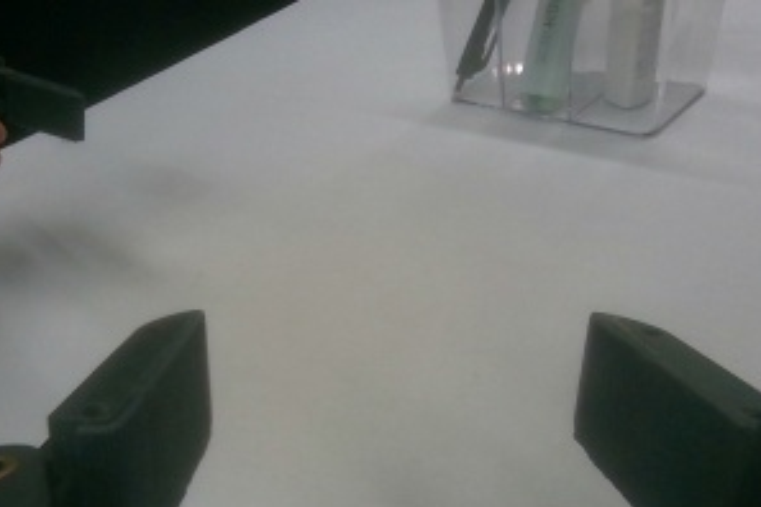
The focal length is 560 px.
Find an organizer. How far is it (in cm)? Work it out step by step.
Location: (590, 62)
Edges: (449, 67), (711, 67)
Span in pixels = 711 − 449 = 262 px
True span ≈ 13.4 cm
Depth = focal length × true span / span in pixels = 560 × 13.4 / 262 = 28.6 cm
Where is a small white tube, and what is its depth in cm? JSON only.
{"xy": [639, 85], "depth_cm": 25.3}
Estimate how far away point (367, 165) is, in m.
0.31
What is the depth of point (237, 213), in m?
0.31
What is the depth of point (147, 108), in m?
0.47
